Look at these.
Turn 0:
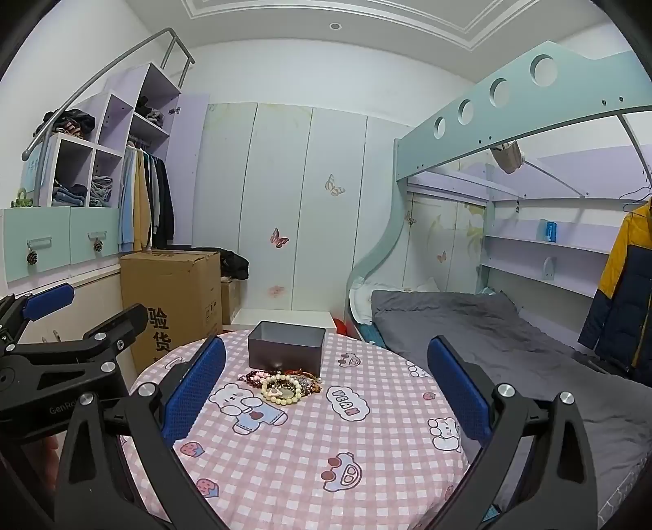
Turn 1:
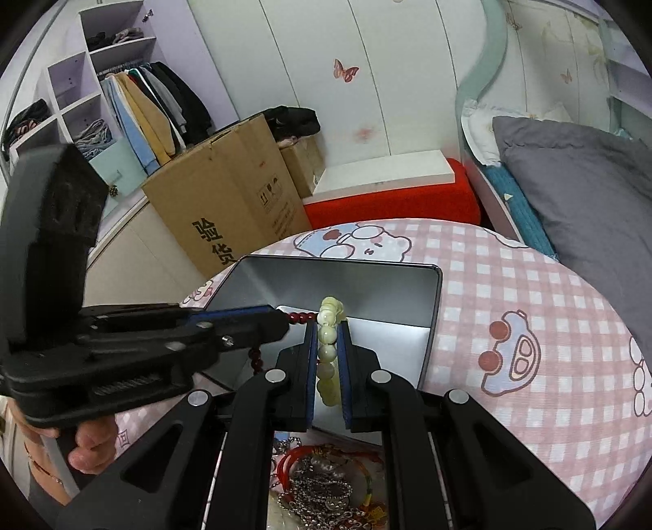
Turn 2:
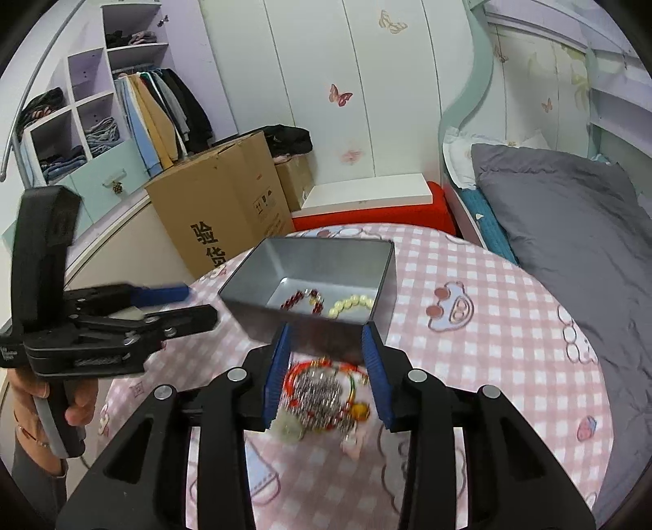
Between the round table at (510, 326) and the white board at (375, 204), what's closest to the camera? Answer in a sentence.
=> When the round table at (510, 326) and the white board at (375, 204) are compared by distance to the camera, the closer is the round table.
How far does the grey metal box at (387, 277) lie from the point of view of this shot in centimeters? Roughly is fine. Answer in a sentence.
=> Seen from the camera, the grey metal box at (387, 277) lies at a depth of 20 cm.
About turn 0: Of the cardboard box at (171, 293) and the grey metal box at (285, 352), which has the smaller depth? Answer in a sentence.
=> Of the cardboard box at (171, 293) and the grey metal box at (285, 352), nearest the camera position is the grey metal box.
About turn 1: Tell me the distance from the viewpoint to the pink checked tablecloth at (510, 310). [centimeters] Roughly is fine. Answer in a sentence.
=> In camera coordinates, the pink checked tablecloth at (510, 310) has a depth of 15 cm.
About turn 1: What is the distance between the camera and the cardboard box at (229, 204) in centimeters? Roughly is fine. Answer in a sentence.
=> The cardboard box at (229, 204) appears at a camera distance of 72 cm.
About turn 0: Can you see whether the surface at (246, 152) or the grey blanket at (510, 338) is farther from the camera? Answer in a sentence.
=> Of the surface at (246, 152) and the grey blanket at (510, 338), the one with the larger depth is the surface at (246, 152).
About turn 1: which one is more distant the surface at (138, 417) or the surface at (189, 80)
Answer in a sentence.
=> Of the surface at (138, 417) and the surface at (189, 80), the more distant from the viewpoint is the surface at (189, 80).
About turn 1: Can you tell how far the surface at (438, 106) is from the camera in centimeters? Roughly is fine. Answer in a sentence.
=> The camera sees the surface at (438, 106) at a depth of 94 cm.
